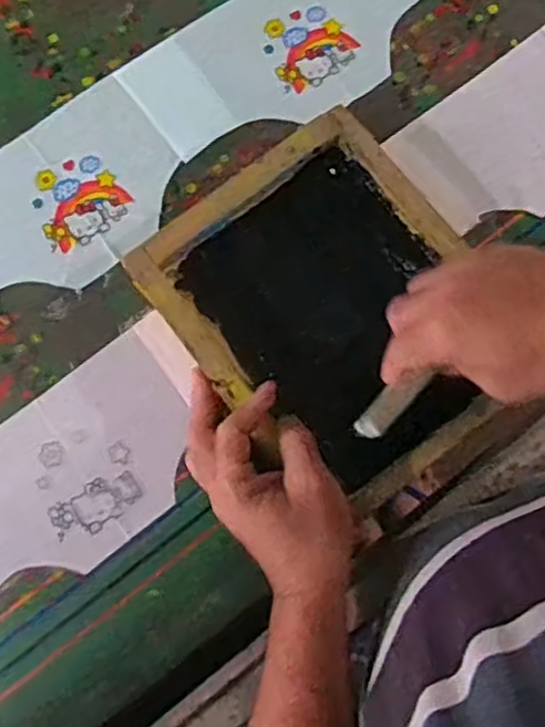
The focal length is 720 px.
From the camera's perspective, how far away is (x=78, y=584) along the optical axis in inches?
22.98

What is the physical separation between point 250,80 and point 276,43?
4.3cm

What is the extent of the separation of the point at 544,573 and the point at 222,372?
0.259 meters

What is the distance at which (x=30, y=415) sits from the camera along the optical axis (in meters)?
0.590

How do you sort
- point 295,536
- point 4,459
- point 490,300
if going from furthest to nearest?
point 4,459, point 295,536, point 490,300

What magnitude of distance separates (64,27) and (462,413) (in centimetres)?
49.3

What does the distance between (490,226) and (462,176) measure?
0.049 meters

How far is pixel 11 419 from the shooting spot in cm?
58.9

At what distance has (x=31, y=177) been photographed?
0.616m

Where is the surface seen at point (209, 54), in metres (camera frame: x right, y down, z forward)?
(-0.057, -0.283, 0.632)

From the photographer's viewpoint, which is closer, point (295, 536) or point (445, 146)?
point (295, 536)

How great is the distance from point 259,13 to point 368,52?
107 mm

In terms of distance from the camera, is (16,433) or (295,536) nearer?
(295,536)

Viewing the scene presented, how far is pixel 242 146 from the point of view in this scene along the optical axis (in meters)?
0.626

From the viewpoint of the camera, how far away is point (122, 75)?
62.5 centimetres

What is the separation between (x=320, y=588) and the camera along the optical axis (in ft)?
1.594

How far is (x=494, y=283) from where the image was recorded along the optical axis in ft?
1.395

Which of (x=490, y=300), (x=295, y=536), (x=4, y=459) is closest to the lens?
(x=490, y=300)

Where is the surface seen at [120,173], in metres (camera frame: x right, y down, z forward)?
(-0.134, -0.168, 0.617)

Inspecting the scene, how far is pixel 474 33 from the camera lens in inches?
24.94

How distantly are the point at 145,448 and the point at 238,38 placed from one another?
0.375 metres

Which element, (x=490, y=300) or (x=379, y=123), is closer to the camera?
(x=490, y=300)

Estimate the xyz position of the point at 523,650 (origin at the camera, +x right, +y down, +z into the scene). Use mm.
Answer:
(122, 138, 376)
